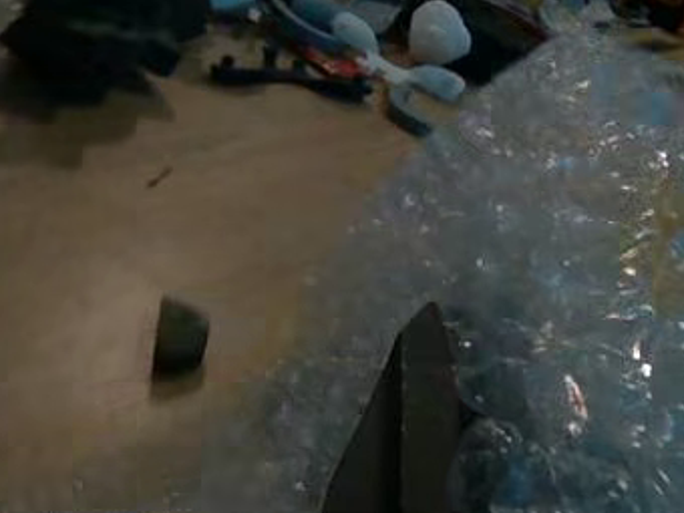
Q: How far is pixel column 405, row 274 to the small dark block at column 176, row 334?
A. 34 cm
B. 18 cm
A: B.
Q: How far is pixel column 151, row 304 to pixel column 588, row 447?
A. 26 cm
B. 40 cm
C. 16 cm
A: A.
Q: How far is pixel column 509, row 405 to pixel column 218, row 169?
A. 13 cm
B. 21 cm
C. 34 cm
A: C.
Q: What distance separates the small dark block at column 176, row 334 from the camera?
A. 18 cm
B. 29 cm
A: B.
Q: How much more remote from the camera is pixel column 151, row 304 than pixel column 509, row 405?
A. 23 cm
B. 64 cm
C. 45 cm
D. 32 cm
A: A.
